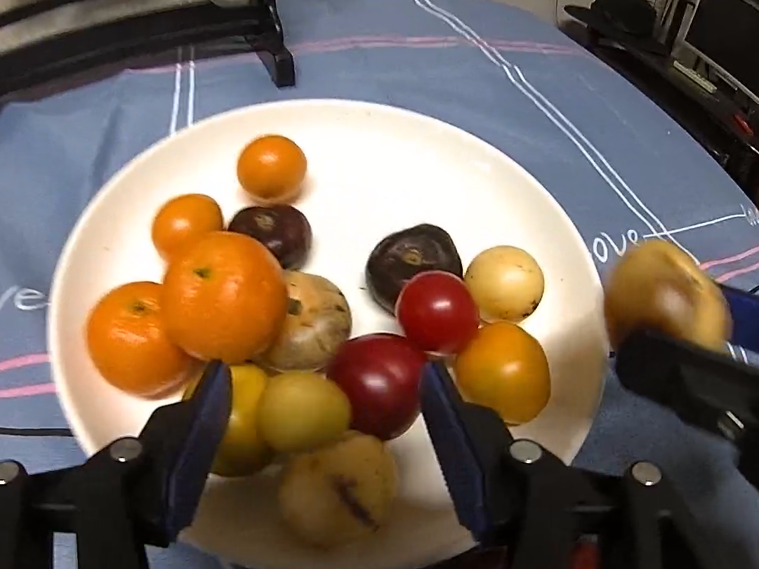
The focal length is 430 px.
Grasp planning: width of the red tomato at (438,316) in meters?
roughly 0.028 metres
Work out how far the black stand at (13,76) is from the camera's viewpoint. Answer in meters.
0.308 metres, roughly.
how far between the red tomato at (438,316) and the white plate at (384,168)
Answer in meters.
Just about 0.130 metres.
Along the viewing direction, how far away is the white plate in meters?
I'd say 0.257 metres.
